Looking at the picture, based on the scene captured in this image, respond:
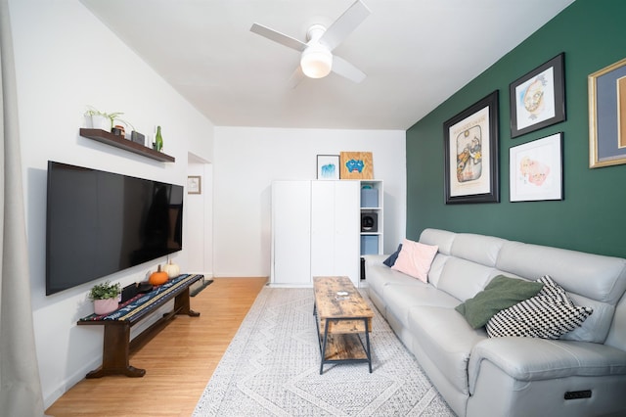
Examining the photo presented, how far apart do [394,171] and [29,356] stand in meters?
4.69

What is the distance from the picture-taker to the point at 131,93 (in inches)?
90.1

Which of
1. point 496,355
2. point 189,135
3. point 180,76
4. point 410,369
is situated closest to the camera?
point 496,355

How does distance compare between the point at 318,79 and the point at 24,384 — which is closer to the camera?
the point at 24,384

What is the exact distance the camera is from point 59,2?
1.59 m

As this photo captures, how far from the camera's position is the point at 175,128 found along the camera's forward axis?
309 cm

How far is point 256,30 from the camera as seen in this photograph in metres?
1.59

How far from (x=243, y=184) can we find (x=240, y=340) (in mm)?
2697

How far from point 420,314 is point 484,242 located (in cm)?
101

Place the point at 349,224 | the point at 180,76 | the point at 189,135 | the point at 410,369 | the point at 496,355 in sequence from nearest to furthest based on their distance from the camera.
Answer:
1. the point at 496,355
2. the point at 410,369
3. the point at 180,76
4. the point at 189,135
5. the point at 349,224

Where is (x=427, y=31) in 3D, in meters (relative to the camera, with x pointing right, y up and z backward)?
(0.91, 1.40, -2.00)

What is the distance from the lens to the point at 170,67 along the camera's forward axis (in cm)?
254

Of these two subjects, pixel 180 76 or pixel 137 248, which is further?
pixel 180 76

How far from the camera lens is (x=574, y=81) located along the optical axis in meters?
1.77

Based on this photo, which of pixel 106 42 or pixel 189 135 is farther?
pixel 189 135

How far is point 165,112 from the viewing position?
2.86 metres

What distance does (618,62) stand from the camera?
4.94 ft

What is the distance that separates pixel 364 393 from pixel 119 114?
2.79m

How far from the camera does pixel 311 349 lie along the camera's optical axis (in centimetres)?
222

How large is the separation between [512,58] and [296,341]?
10.7 feet

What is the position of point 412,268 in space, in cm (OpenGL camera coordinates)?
(116, -70, -294)

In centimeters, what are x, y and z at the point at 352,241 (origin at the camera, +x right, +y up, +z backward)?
(64, -53, -406)

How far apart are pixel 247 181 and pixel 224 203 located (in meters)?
0.56
